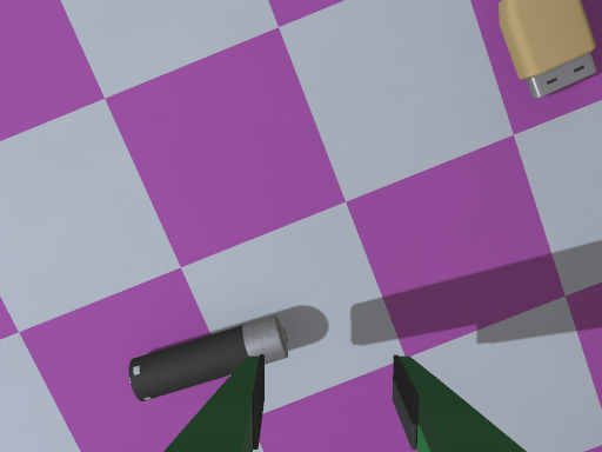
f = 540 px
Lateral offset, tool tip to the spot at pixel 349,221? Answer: Best guess: 0.8 cm right.
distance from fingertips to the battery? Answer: My estimate: 4.0 cm.
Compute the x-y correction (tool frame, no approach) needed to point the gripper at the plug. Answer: Adjust 6.6 cm right and 9.7 cm up.
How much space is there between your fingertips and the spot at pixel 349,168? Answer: 6.6 cm away.
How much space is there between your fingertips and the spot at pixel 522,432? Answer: Something like 8.6 cm.
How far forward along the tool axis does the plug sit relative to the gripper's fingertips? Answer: 1.7 cm in the pointing direction.
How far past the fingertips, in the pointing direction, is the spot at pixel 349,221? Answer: Approx. 2.8 cm.
